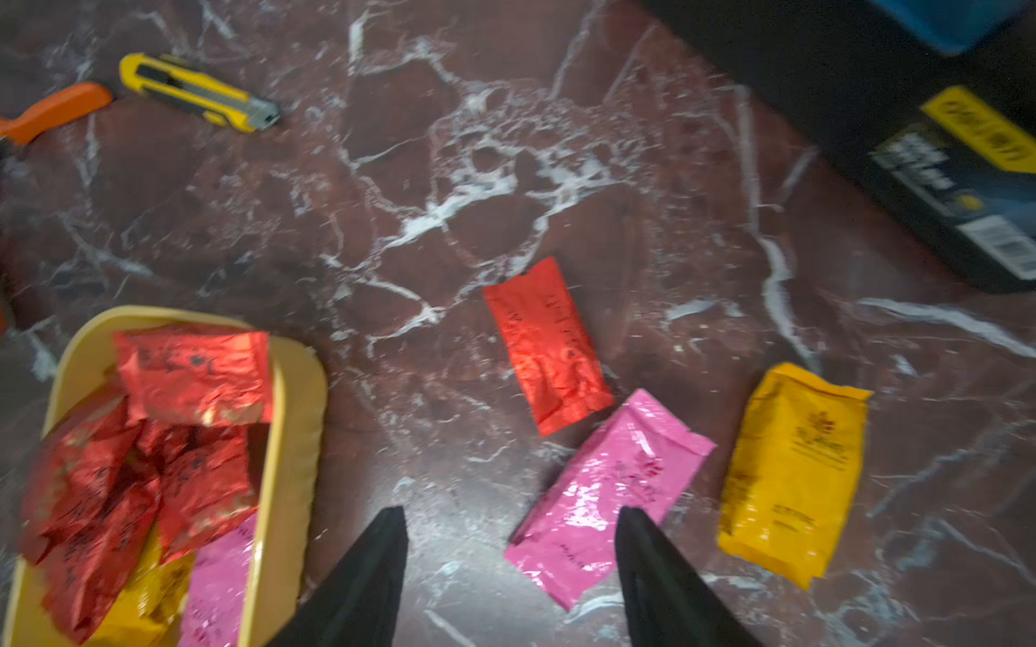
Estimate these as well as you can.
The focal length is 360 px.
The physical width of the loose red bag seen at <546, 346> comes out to two inches.
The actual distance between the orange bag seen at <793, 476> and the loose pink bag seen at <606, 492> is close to four inches.
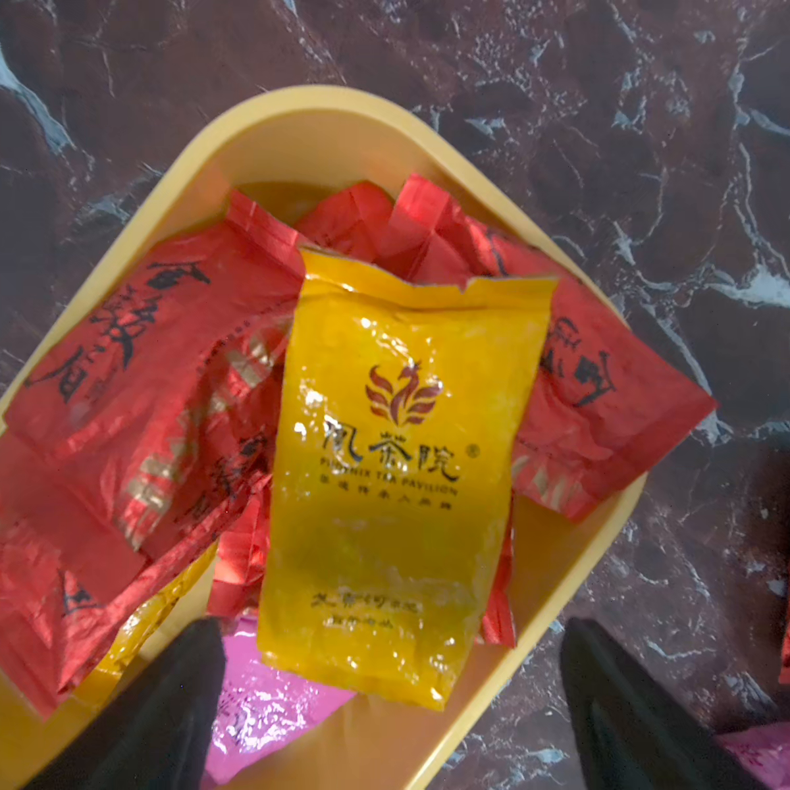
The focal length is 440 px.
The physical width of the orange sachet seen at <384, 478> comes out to two inches.
